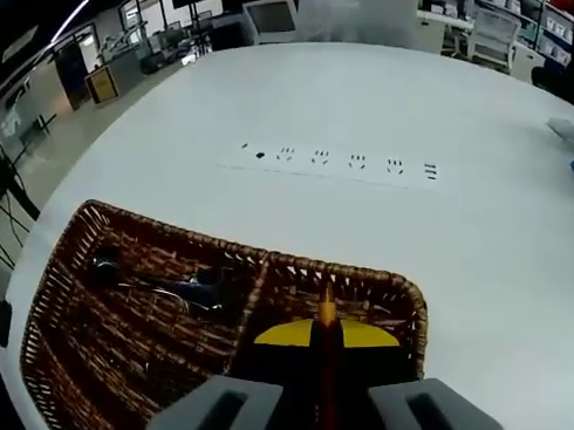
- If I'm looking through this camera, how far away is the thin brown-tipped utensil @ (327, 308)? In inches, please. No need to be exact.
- 5 inches
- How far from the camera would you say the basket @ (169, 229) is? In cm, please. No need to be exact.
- 17 centimetres
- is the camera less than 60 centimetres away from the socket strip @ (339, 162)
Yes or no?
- yes
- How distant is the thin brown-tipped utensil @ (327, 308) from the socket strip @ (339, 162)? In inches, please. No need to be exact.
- 7 inches
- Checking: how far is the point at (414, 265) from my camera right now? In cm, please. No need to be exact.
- 18 centimetres
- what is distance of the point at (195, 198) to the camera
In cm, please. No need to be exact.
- 26 centimetres
